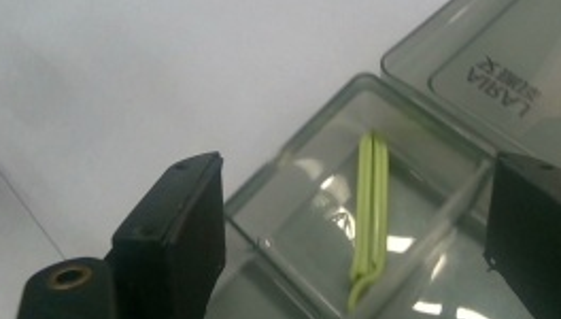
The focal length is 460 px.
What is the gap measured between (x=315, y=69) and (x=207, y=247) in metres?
0.132

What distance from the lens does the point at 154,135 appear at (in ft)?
0.678

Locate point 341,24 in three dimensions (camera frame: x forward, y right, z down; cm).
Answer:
(21.1, 2.8, -6.2)

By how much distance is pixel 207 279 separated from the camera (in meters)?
0.088

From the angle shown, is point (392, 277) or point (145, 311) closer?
point (145, 311)

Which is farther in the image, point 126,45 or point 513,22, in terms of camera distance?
point 126,45

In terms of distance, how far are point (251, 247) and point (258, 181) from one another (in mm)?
26

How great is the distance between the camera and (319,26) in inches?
8.38

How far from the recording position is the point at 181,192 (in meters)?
0.084

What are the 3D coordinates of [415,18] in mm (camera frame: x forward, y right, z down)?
(204, 61, -64)

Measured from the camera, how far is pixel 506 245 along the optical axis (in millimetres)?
91

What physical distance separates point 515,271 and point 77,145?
0.187 metres

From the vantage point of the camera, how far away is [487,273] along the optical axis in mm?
154

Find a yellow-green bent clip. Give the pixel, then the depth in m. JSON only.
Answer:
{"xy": [370, 220], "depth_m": 0.158}

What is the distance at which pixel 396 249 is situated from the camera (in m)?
0.162

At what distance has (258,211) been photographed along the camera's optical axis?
0.593 feet

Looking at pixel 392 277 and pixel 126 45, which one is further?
pixel 126 45
